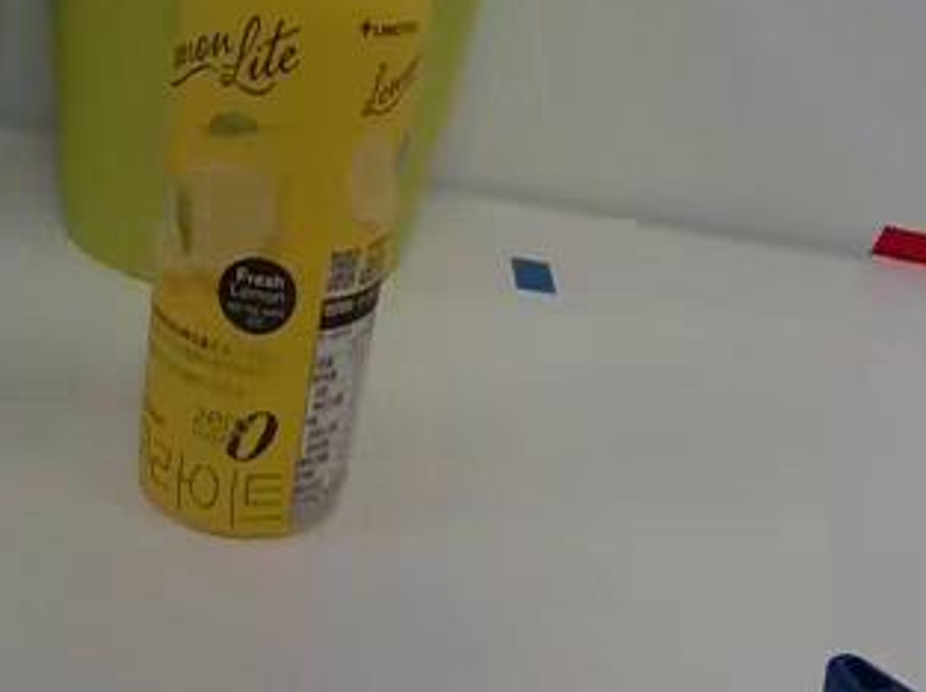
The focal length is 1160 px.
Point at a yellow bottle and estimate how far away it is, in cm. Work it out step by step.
Pixel: (282, 220)
Endpoints: (168, 126), (400, 159)
Span in the image = sqrt((400 - 168)^2 + (159 - 126)^2) = 234 px
True span ≈ 5.8 cm
Depth = focal length * true span / span in the image = 1160 * 5.8 / 234 = 28.8 cm
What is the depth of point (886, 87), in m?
0.616
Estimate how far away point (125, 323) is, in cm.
44.5
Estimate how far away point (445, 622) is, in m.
0.325
